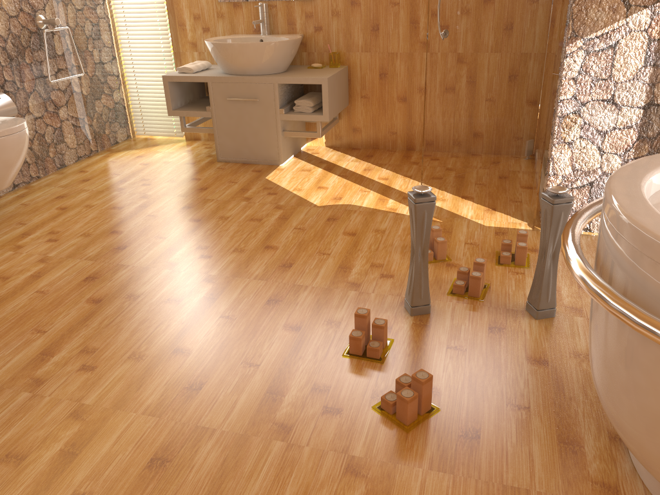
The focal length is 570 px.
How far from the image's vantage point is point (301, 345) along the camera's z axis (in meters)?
1.95

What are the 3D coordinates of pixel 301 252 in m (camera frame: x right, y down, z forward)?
(-0.13, 0.02, 2.60)

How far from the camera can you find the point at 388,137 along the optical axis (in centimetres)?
402

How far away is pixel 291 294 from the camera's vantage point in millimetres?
2260

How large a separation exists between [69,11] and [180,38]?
2.41 feet

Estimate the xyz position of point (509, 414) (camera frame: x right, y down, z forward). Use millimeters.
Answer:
(508, 473, 1616)

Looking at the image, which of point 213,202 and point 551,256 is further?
point 213,202

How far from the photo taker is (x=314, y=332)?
202 cm

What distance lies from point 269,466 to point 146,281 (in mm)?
1184

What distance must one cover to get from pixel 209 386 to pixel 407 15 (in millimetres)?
2817

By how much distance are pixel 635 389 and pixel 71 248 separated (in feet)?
8.00

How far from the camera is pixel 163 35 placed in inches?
164

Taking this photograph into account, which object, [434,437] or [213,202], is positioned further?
[213,202]

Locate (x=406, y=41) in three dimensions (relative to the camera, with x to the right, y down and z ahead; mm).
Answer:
(497, -1339, 3717)

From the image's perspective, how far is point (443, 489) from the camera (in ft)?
4.56

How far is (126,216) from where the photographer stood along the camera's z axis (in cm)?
307

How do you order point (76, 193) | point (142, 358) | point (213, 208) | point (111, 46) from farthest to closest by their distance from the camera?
1. point (111, 46)
2. point (76, 193)
3. point (213, 208)
4. point (142, 358)

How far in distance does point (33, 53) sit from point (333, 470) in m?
3.28

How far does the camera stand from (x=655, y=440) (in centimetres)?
115

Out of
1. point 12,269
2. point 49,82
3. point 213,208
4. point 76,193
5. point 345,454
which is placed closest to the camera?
point 345,454

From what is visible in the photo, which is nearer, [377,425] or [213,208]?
[377,425]

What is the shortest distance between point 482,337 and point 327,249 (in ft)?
2.97

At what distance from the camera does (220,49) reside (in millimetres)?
3568
